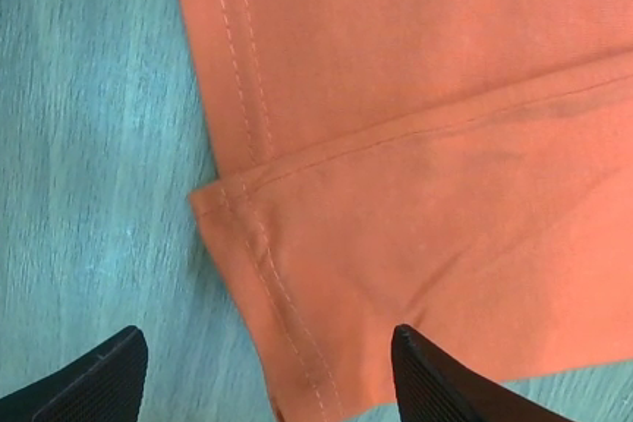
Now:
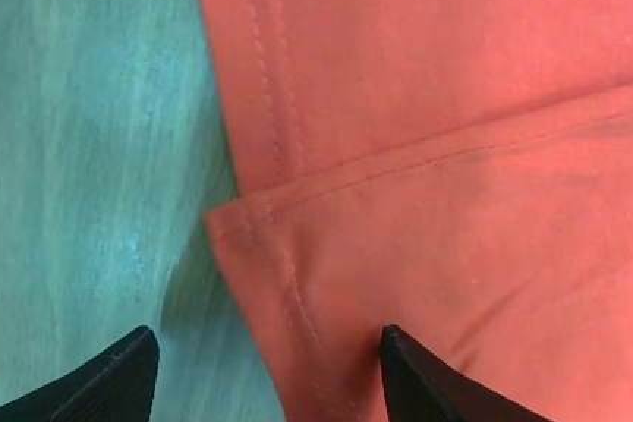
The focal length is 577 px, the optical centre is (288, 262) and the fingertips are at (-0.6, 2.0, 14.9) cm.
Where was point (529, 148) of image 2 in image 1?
[461, 131]
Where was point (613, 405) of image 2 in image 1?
[544, 351]
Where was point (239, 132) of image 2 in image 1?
[217, 124]
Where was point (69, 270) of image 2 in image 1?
[72, 255]
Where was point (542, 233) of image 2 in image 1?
[477, 204]
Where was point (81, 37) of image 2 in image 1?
[80, 52]
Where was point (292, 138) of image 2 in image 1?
[262, 127]
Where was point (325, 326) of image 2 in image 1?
[296, 289]
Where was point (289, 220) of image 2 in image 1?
[262, 197]
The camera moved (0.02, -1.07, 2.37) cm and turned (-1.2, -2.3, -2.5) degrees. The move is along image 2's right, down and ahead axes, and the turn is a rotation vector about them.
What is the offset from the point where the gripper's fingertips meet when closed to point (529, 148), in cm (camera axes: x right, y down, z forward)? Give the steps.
Match in image 1: (461, 131)
Lens distortion: small
With the camera's turn undone = (461, 131) rotated by (1.2, 2.3, 2.5) degrees = (493, 125)
Disparity in x = 493 − 529 = -36 px
Pixels from centre = 493 − 288 = 205 px
Depth = (focal length × move right − pixels from centre × move ahead) ÷ disparity = (577 × 0.02 − 205 × 2.37) ÷ (-36) = (11.54 − 485.85) ÷ (-36) = -474.31 ÷ (-36) = 13.2 cm
Right of the camera = (x − centre x) × depth ÷ focal length = (529 − 288) × 13.2 ÷ 577 = 5.5 cm
Down from the camera = (y − centre y) × depth ÷ focal length = (148 − 262) × 13.2 ÷ 577 = -2.6 cm
Offset = (right, down, depth) − fingertips = (5.5, -2.6, 13.2) − (-0.6, 2.0, 14.9) = (6.1, -4.6, -1.7) cm
Between the fingers? no
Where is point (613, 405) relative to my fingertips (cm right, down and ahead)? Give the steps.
Match in image 1: (544, 351)
Lens distortion: small
With the camera's turn undone = (544, 351) rotated by (1.2, 2.3, 2.5) degrees = (567, 352)
Disparity in y = 352 − 405 = -53 px
Pixels from centre = 352 − 262 = 90 px
Depth = (focal length × move down − pixels from centre × move ahead) ÷ disparity = (577 × (-1.07) − 90 × 2.37) ÷ (-53) = (-617.39 − 213.3) ÷ (-53) = -830.69 ÷ (-53) = 15.7 cm
Right of the camera = (x − centre x) × depth ÷ focal length = (613 − 288) × 15.7 ÷ 577 = 8.8 cm
Down from the camera = (y − centre y) × depth ÷ focal length = (405 − 262) × 15.7 ÷ 577 = 3.9 cm
Offset = (right, down, depth) − fingertips = (8.8, 3.9, 15.7) − (-0.6, 2.0, 14.9) = (9.4, 1.9, 0.8) cm
Between the fingers? no
